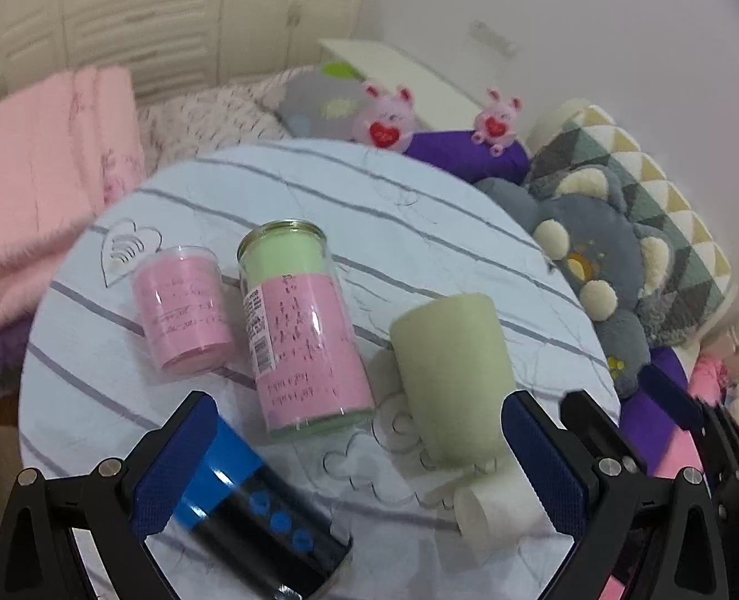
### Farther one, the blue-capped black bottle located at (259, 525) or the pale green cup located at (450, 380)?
The pale green cup is further away.

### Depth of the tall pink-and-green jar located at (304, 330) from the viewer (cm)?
Somewhere near 18 centimeters.

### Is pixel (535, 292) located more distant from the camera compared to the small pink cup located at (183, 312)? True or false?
True.

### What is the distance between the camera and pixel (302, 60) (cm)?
Roughly 158 centimeters.

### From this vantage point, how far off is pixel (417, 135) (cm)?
Around 69 centimeters.

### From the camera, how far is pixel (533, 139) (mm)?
834 millimeters or so.

